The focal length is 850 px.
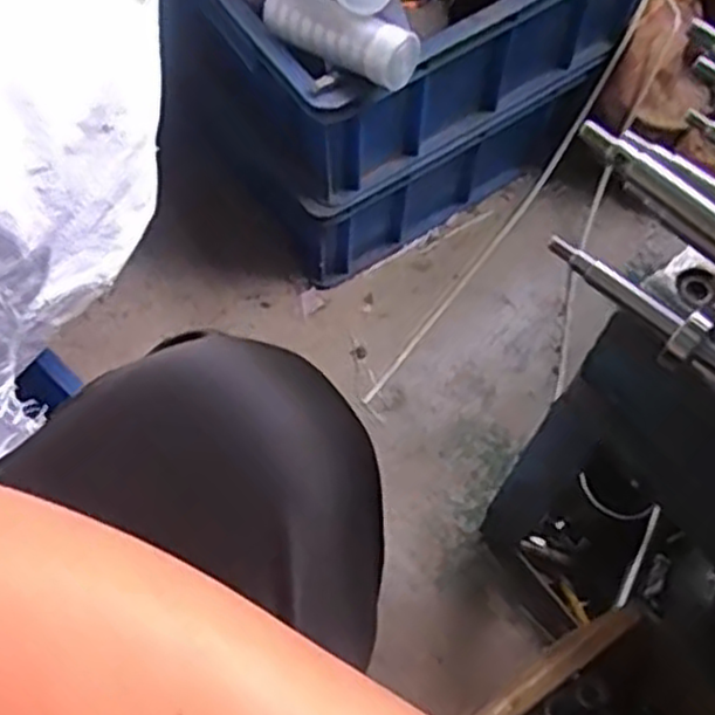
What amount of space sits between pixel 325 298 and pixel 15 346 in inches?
14.26

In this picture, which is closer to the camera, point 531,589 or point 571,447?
point 571,447

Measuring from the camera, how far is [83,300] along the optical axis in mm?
638

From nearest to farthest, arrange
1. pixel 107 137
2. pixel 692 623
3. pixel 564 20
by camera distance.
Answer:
pixel 107 137 < pixel 692 623 < pixel 564 20

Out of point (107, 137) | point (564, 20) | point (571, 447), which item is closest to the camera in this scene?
point (571, 447)

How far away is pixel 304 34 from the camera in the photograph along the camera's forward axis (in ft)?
2.179

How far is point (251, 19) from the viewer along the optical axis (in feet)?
2.258

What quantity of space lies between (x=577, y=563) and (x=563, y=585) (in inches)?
0.93

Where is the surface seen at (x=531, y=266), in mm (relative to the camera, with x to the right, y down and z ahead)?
(191, -100, 928)

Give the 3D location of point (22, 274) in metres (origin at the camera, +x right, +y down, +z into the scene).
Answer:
(-0.227, -0.056, 0.583)

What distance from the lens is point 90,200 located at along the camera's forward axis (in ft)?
2.005

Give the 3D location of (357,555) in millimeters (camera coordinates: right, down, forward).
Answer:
(0, 83, 359)

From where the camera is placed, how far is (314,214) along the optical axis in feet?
2.594

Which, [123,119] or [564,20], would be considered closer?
[123,119]

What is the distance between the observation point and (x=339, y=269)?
35.90 inches

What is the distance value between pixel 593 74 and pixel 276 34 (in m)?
0.373

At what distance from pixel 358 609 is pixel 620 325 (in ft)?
0.628

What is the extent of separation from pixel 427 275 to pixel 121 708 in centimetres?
73.1

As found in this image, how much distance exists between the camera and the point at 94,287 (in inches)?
25.02

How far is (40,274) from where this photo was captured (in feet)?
1.958

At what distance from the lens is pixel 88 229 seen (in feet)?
2.022

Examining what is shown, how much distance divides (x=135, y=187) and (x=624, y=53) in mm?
524

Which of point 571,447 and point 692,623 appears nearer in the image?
point 571,447
